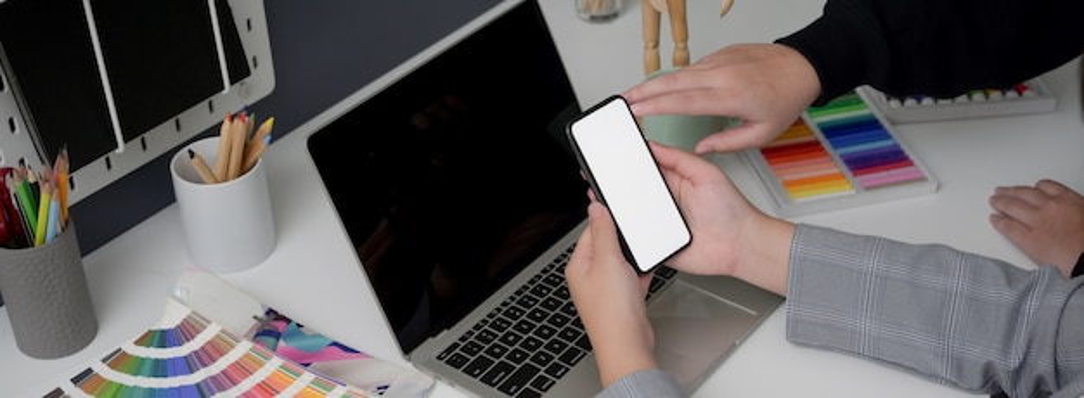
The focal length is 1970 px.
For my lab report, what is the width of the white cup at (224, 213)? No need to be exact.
8 centimeters

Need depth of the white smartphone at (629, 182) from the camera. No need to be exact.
155 centimeters

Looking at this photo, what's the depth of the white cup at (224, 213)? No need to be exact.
162 centimeters

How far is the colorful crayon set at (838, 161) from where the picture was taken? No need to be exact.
175 centimeters

